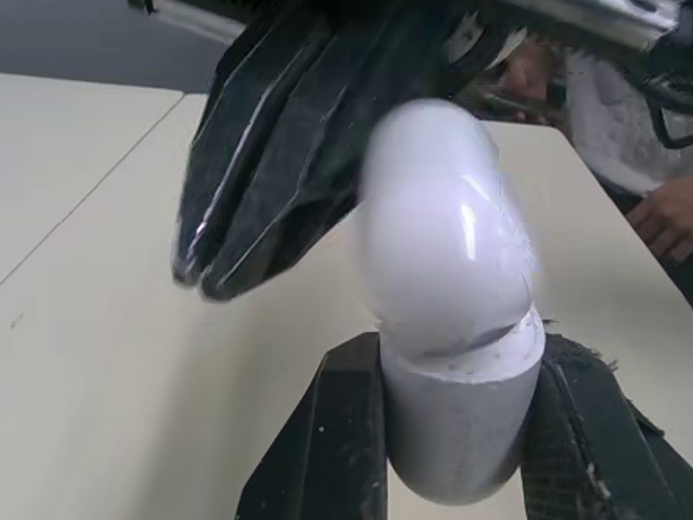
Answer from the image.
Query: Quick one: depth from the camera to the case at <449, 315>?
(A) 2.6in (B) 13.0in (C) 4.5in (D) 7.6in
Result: A
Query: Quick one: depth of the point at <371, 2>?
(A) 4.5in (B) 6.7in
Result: A
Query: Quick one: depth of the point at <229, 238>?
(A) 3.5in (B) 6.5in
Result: A
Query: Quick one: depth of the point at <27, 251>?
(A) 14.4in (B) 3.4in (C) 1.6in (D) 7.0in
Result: A
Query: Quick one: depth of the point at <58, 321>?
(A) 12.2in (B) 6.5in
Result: A
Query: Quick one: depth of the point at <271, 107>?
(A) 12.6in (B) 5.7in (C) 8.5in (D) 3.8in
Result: D
